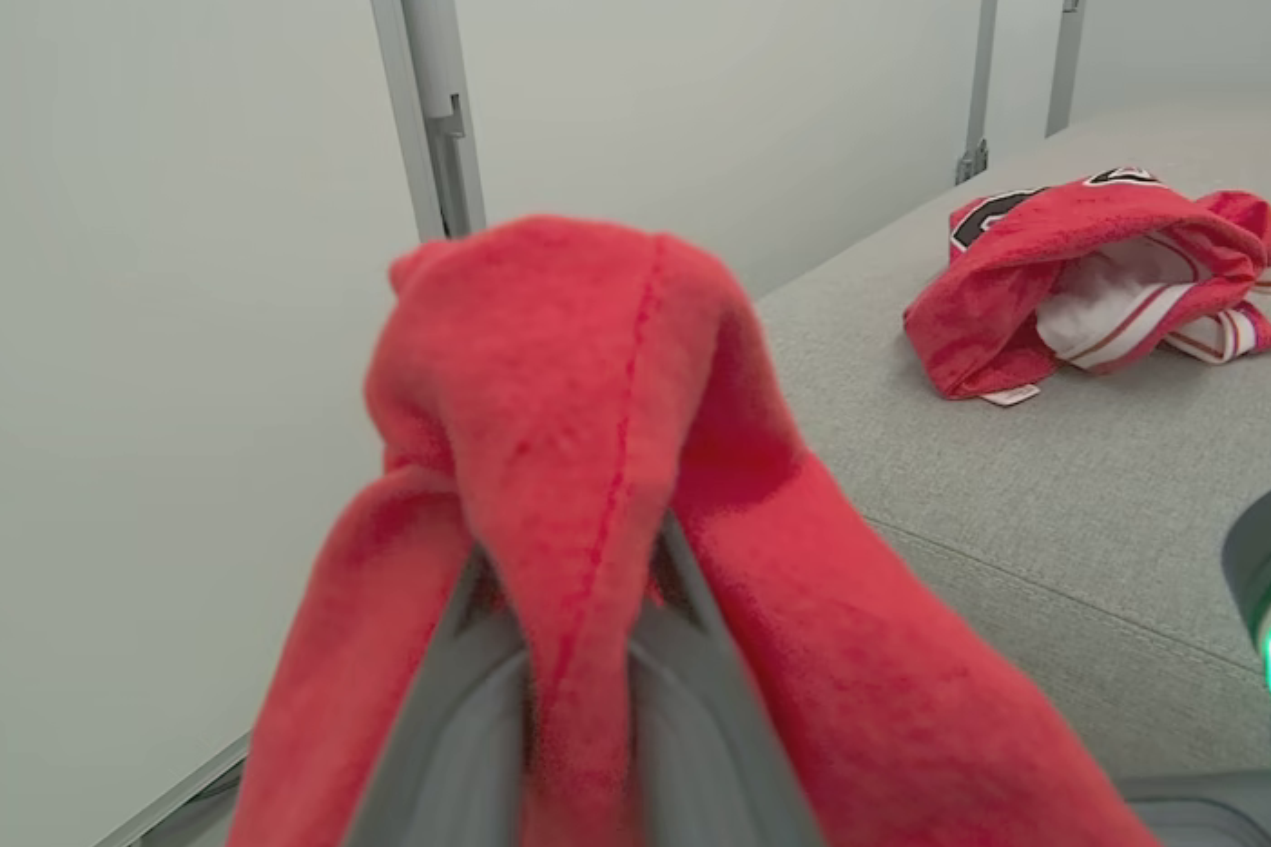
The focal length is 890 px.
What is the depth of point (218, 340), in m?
0.606
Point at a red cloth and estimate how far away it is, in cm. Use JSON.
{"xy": [929, 771], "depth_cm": 10.1}
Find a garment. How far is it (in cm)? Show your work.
Location: (1105, 267)
Endpoints: (1083, 179), (1109, 370)
Size in pixels = sqrt((1109 - 1083)^2 + (370 - 179)^2) = 193 px
Actual size ≈ 9.9 cm
Depth = focal length * actual size / size in pixels = 890 * 9.9 / 193 = 45.7 cm
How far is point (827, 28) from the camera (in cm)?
106.2
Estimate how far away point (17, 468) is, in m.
0.532
